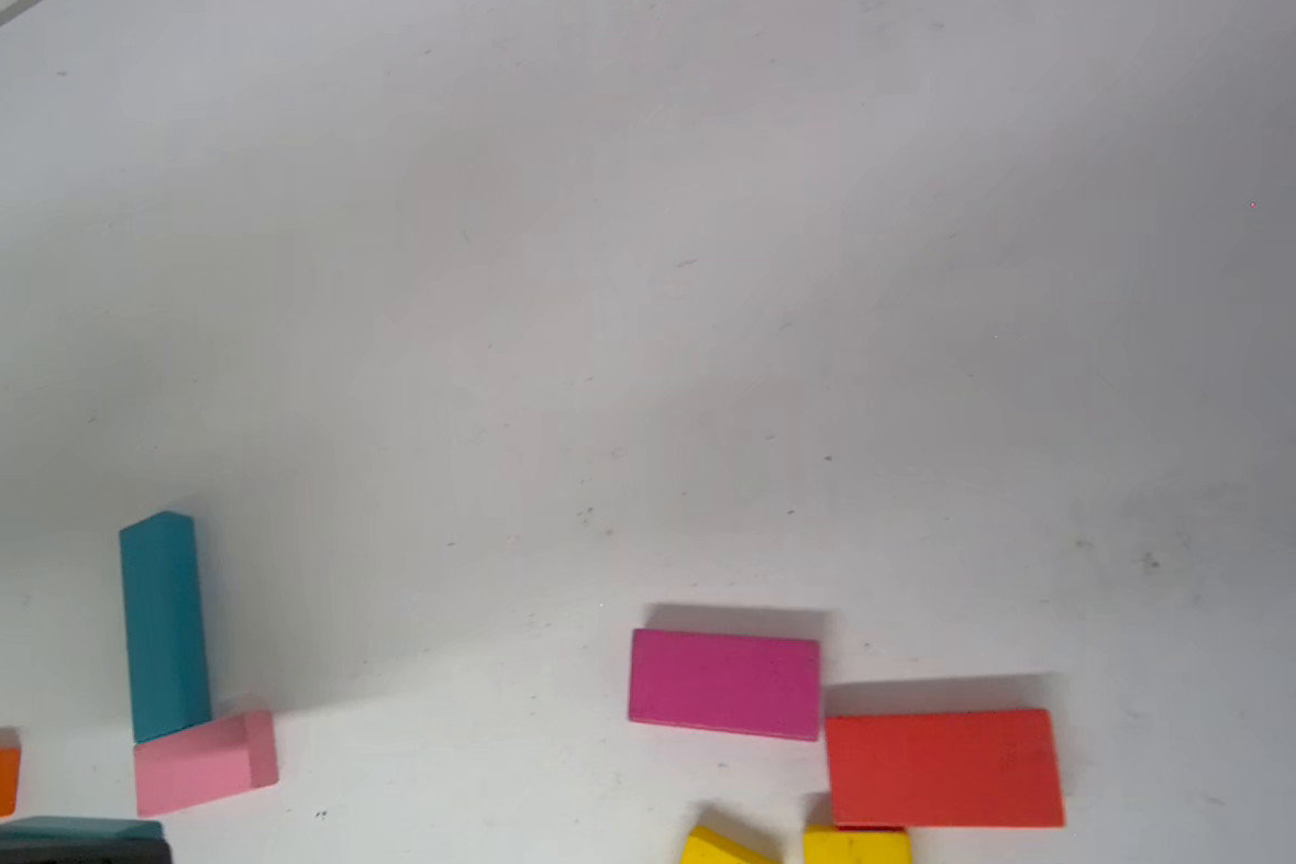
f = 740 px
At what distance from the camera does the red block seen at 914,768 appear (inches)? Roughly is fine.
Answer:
8 in
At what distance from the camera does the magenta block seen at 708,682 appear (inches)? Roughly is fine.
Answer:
9 in
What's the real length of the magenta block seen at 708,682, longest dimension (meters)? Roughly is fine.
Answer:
0.06 m
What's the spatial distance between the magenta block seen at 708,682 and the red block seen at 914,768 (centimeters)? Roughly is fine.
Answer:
6 cm
